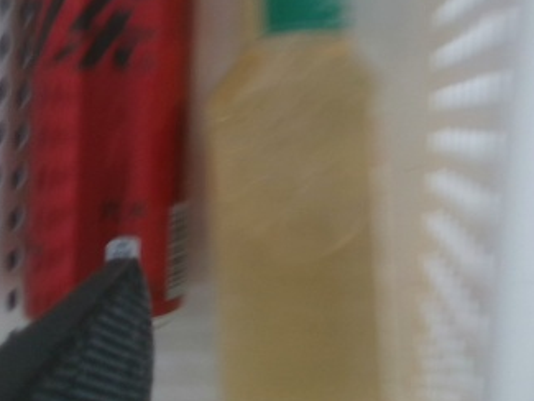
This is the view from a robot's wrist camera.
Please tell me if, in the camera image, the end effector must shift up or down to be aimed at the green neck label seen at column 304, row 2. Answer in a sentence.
In the wrist camera frame, the gripper points at the green neck label seen at column 304, row 2 by going up.
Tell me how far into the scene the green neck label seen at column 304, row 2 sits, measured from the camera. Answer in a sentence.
The depth of the green neck label seen at column 304, row 2 is 24 centimeters.
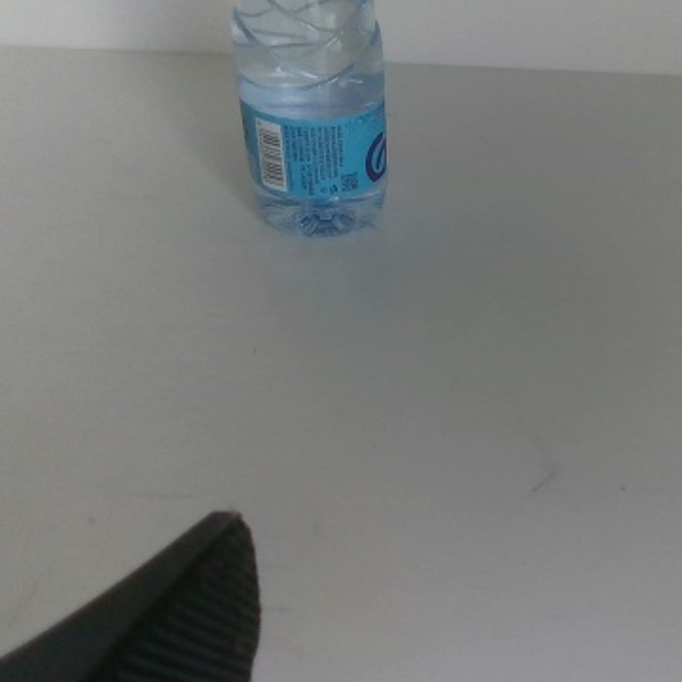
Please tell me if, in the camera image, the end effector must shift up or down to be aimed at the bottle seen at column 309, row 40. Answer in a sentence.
In the wrist camera frame, the gripper points at the bottle seen at column 309, row 40 by going up.
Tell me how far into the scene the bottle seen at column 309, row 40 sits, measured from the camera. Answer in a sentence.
The depth of the bottle seen at column 309, row 40 is 37 centimeters.
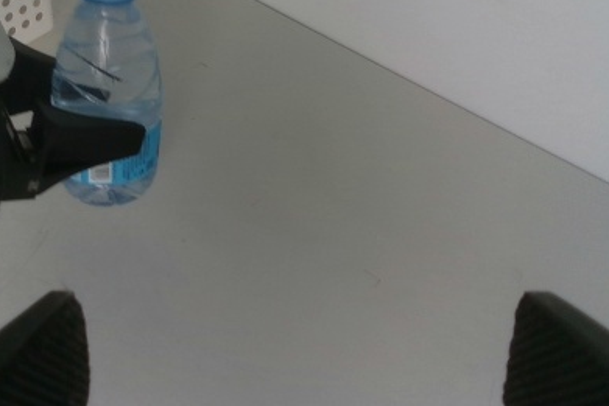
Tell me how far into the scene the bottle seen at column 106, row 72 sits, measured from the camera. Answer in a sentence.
The depth of the bottle seen at column 106, row 72 is 42 centimeters.
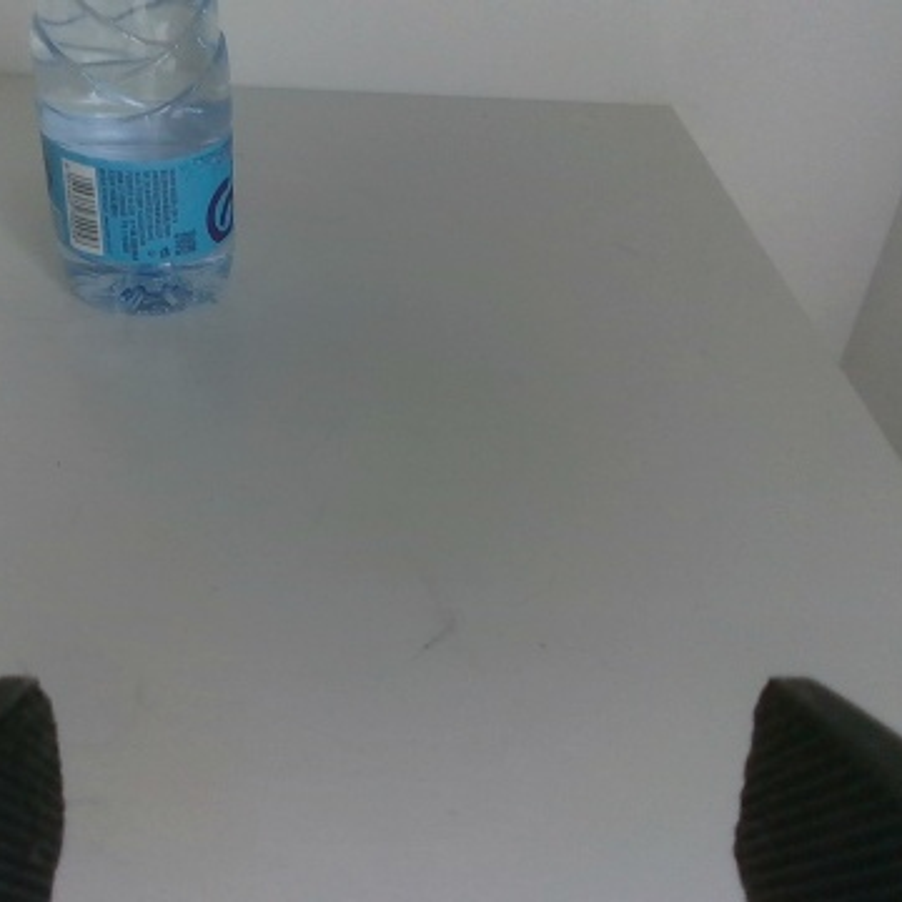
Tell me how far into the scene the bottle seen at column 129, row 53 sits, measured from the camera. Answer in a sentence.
The depth of the bottle seen at column 129, row 53 is 37 centimeters.
